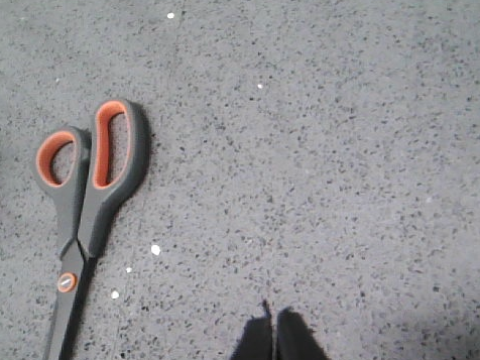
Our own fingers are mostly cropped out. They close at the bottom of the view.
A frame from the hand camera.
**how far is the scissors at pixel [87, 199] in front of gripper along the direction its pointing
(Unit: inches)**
6.8 in.

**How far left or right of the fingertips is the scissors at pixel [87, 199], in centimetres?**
10.7 cm to the left.

